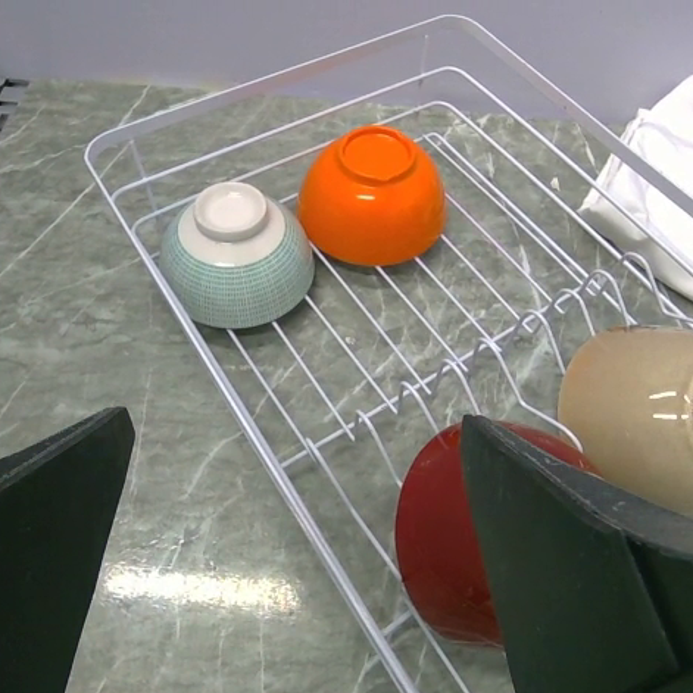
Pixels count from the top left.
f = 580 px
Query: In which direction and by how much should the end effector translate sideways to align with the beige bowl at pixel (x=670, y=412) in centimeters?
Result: right by 17.8
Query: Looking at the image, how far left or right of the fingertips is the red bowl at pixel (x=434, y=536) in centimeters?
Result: right by 5.9
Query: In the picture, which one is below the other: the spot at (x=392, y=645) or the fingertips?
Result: the spot at (x=392, y=645)
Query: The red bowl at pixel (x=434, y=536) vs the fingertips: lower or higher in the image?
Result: lower
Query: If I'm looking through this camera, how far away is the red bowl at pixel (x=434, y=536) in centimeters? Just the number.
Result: 25.9
